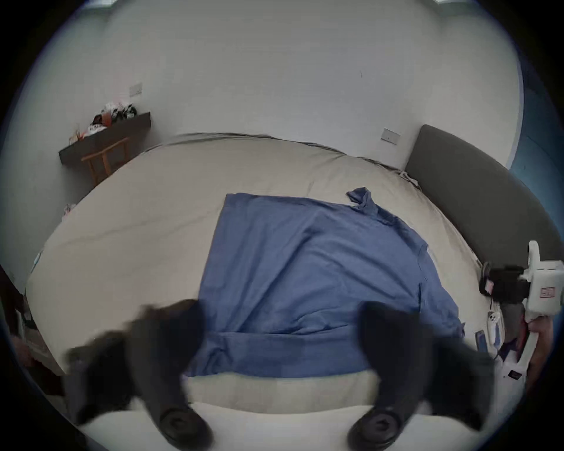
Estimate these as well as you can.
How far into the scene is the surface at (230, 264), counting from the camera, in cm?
About 31.8 cm from the camera.
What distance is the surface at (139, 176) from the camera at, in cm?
Around 52.9 cm.
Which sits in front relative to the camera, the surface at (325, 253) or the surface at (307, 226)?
Pretty sure it's the surface at (325, 253).
